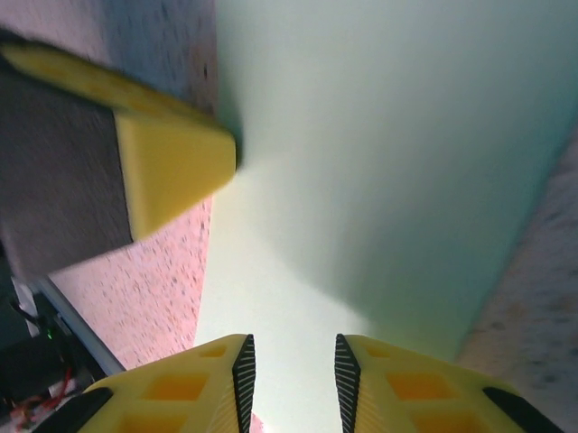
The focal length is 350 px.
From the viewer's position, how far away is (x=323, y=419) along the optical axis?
0.426ft

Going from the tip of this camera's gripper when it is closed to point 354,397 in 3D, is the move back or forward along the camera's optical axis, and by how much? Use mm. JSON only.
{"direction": "back", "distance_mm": 22}

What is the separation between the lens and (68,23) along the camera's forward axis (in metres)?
0.180

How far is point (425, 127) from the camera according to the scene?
0.249 feet

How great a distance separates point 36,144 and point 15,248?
2.9 centimetres

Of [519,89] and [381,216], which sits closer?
[519,89]

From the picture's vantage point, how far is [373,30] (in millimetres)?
77

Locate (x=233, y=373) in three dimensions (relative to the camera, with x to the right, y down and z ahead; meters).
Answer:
(-0.011, 0.030, 0.068)

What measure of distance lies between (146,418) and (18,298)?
577 millimetres

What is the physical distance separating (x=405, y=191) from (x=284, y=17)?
55 mm

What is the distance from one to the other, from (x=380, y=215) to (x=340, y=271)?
2.3 centimetres

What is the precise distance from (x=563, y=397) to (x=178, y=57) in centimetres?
14.6

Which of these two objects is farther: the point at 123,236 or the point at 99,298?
the point at 99,298

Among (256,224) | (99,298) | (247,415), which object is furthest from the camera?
(99,298)

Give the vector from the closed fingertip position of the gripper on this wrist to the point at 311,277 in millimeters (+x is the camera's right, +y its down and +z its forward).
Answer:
(5, -16, 20)

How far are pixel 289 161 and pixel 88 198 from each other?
5.4cm

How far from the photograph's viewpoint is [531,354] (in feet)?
0.244

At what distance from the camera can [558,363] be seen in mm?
71

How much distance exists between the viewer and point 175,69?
0.130 m

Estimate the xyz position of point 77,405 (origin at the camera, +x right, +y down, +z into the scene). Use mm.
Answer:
(-35, 31, 57)

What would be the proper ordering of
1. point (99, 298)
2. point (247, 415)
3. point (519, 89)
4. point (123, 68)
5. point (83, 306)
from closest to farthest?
1. point (519, 89)
2. point (247, 415)
3. point (123, 68)
4. point (99, 298)
5. point (83, 306)

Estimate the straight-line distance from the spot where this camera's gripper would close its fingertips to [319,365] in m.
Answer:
0.035

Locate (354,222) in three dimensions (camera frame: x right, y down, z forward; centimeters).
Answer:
(1.7, 0.1, 9.6)

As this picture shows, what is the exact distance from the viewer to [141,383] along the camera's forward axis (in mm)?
64

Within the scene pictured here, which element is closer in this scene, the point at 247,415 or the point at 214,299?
the point at 247,415

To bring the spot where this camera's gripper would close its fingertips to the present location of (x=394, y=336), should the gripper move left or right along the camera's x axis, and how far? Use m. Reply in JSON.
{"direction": "right", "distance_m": 0.027}

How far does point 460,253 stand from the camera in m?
0.079
